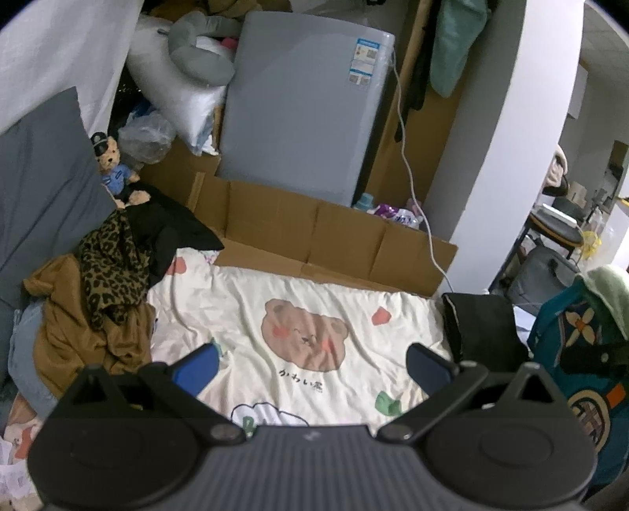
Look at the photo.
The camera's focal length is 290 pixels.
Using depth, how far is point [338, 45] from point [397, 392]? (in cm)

90.5 cm

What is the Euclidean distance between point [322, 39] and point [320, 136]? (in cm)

30.4 cm

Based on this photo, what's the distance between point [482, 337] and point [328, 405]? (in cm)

48.3 cm

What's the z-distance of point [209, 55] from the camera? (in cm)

58.3 cm

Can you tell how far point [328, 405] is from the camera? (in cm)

54.0 cm

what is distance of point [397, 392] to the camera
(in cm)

58.9 cm

